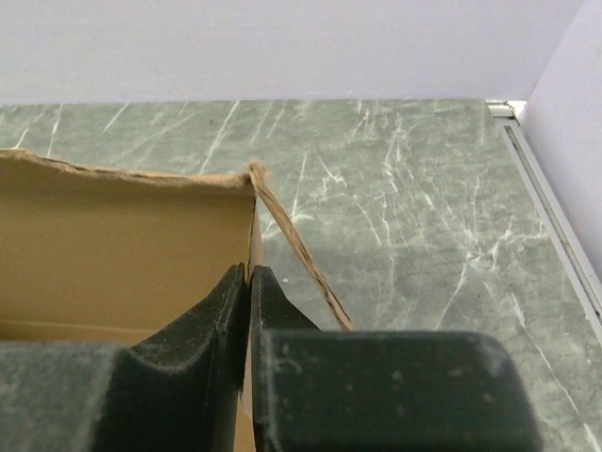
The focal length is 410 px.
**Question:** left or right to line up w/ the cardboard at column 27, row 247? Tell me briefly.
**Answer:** Confirmed: left.

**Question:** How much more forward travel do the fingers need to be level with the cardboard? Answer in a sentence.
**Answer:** It's 25 mm.

